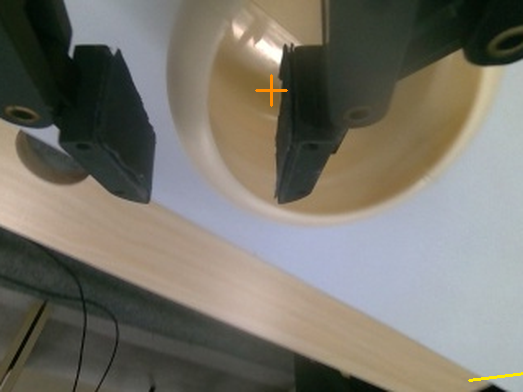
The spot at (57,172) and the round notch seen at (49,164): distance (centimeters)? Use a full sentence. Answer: Measured in 3D, the distance from the spot at (57,172) to the round notch seen at (49,164) is 0.8 centimeters.
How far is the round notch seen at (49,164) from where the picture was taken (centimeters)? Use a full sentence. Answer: From the viewpoint of this photo, the round notch seen at (49,164) is 24.0 centimeters away.
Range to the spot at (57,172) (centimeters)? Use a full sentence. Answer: Along the camera's viewing axis, the spot at (57,172) is 24.4 centimeters out.
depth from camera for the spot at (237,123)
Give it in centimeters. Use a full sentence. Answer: The distance between the lens and the spot at (237,123) is 20.0 centimeters.
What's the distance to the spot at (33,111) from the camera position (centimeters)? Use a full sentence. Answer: From the lens, the spot at (33,111) is about 6.5 centimeters away.
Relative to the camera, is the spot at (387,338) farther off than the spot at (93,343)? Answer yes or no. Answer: no
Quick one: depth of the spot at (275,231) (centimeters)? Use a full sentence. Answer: The spot at (275,231) appears at a camera distance of 25.4 centimeters.
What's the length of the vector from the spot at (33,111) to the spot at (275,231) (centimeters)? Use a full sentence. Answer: Taking depth into account, the spot at (33,111) and the spot at (275,231) are 20.1 centimeters apart.
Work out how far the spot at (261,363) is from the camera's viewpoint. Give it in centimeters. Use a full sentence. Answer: From the look of it, the spot at (261,363) is 157.8 centimeters from the camera.
